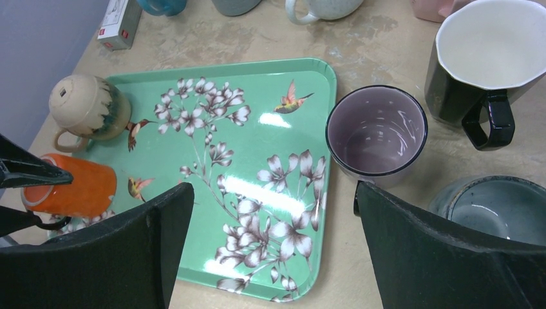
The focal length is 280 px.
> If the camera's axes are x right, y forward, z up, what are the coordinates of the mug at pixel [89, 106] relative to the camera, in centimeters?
(-28.0, 41.1, 7.8)
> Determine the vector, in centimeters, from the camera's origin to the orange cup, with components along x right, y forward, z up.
(-28.9, 40.1, -5.8)
